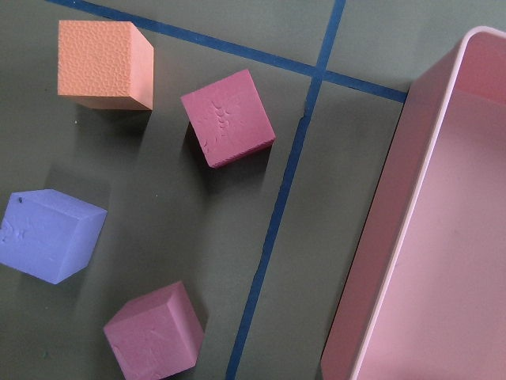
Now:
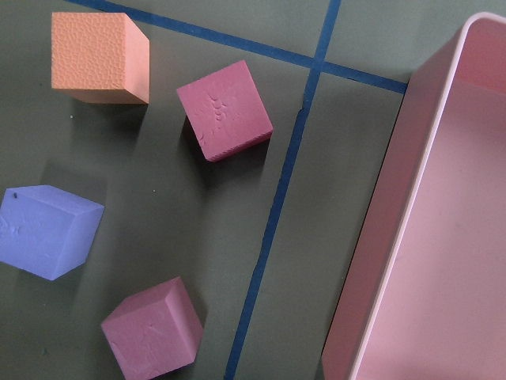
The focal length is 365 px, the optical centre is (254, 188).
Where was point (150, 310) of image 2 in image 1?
[152, 314]
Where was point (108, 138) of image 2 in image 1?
[112, 143]
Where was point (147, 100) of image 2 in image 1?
[151, 106]
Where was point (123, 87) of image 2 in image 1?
[128, 94]
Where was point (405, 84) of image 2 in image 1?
[405, 93]
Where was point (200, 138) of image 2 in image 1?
[203, 145]
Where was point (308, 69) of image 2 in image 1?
[310, 77]
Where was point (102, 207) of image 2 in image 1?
[105, 212]
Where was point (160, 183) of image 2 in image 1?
[162, 188]
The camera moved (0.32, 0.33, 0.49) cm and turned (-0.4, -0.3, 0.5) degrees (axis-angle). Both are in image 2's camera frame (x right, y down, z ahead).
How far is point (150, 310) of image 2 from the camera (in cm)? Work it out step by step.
In image 1: (152, 314)
Lens distortion: small
With the camera's turn undone = (152, 314) rotated by (0.4, 0.3, -0.5) degrees = (155, 312)
Disparity in x = 155 − 150 = 5 px, too small to triangulate
Depth by eye ≈ 30.3 cm
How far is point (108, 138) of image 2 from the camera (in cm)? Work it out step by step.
In image 1: (112, 143)
Lens distortion: small
With the camera's turn undone = (112, 143) rotated by (0.4, 0.3, -0.5) degrees = (114, 142)
Disparity in x = 114 − 108 = 6 px, too small to triangulate
Depth by eye ≈ 35.3 cm
